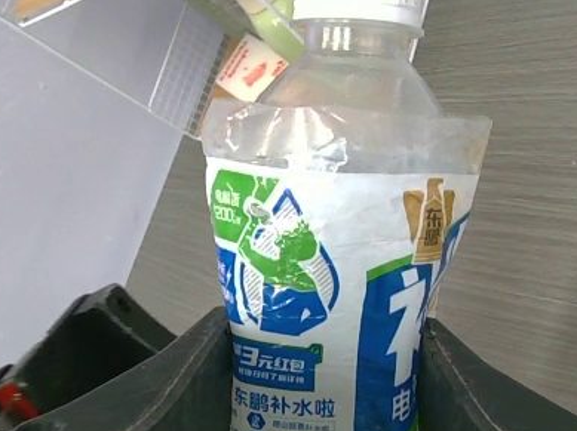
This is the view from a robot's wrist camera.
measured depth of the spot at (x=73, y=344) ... 20.0 cm.
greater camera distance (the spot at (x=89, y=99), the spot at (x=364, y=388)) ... The spot at (x=89, y=99).
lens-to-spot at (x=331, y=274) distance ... 12.2 cm.
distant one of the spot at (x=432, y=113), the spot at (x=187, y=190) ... The spot at (x=187, y=190).
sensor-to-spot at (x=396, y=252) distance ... 12.1 cm.
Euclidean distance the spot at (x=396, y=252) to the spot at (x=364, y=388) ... 3.3 cm.
